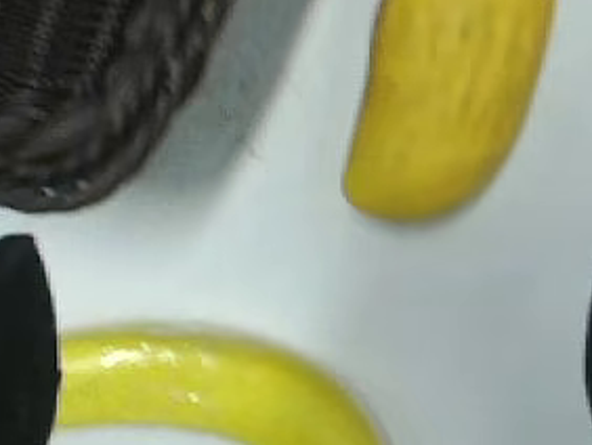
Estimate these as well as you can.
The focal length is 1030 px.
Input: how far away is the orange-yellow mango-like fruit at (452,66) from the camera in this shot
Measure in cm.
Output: 32.3
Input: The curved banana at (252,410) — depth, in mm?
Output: 351
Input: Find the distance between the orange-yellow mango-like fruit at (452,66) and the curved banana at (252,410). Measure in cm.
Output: 13.1
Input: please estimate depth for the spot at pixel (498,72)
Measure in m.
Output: 0.325
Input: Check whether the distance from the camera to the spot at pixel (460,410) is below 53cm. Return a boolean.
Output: True
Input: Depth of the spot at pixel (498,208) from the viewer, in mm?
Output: 379
